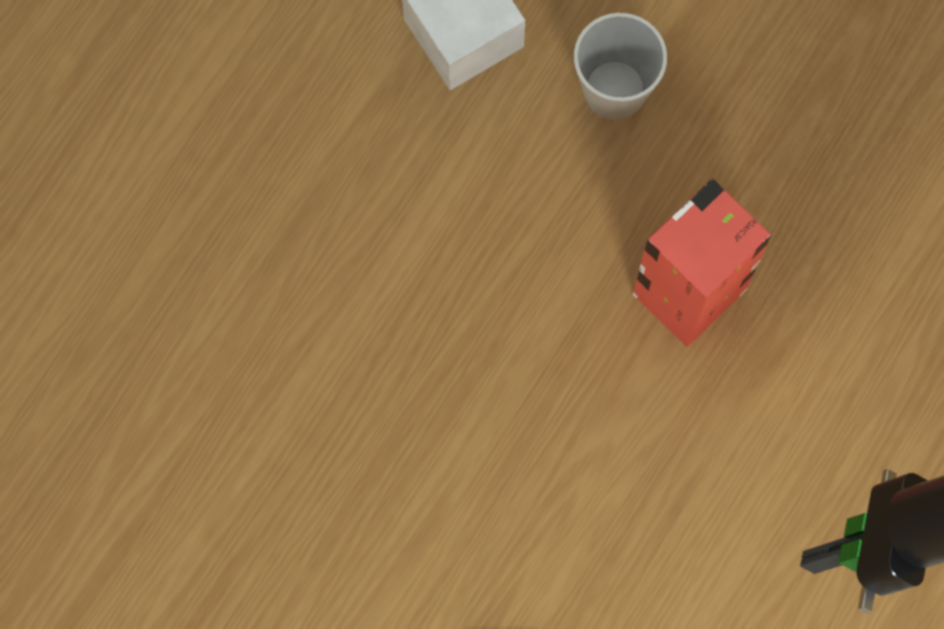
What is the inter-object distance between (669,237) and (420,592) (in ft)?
1.202

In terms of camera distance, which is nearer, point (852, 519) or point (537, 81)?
point (852, 519)

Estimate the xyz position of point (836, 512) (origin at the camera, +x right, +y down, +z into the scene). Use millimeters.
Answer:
(301, 164, 1987)

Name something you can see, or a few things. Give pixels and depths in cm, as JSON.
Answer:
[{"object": "box", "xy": [700, 261], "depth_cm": 185.1}]

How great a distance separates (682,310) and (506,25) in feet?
0.946

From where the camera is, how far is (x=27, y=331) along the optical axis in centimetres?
202.4

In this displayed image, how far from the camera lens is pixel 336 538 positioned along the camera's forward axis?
6.508 ft

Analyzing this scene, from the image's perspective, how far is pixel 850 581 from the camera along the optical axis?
6.477 ft

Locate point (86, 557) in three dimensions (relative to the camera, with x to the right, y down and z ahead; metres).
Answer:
(-0.318, 0.200, 1.980)

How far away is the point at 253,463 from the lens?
1.998 metres

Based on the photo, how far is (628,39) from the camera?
2.032 meters

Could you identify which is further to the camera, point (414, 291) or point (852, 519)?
point (414, 291)

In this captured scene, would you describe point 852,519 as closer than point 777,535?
Yes

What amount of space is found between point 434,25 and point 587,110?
157 millimetres

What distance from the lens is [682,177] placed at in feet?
6.737

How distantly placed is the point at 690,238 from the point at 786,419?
0.752 ft

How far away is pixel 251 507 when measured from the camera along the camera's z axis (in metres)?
1.989

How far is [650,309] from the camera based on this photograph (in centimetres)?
201.8
